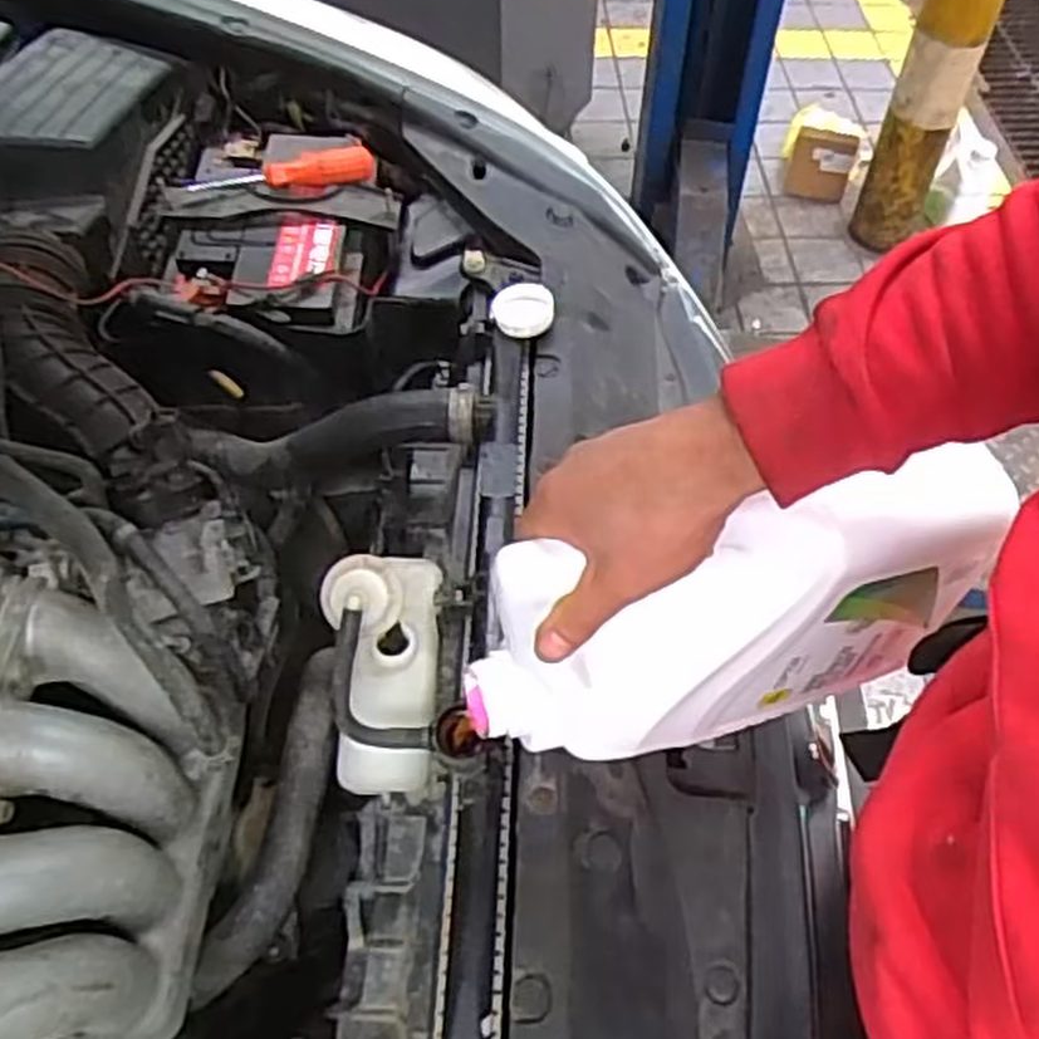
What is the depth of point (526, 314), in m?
0.848
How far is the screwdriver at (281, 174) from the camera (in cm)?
91.7
